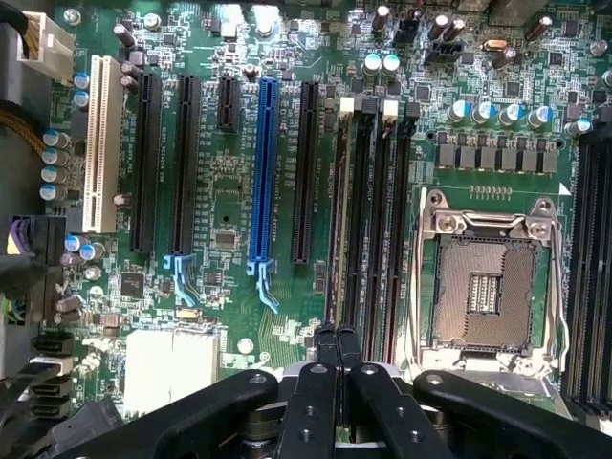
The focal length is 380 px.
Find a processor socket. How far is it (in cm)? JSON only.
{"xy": [484, 287], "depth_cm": 19.2}
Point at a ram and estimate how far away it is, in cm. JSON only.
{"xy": [337, 239], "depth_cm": 19.2}
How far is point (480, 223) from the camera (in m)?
0.189
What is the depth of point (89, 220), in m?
0.182
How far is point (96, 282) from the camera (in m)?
0.197
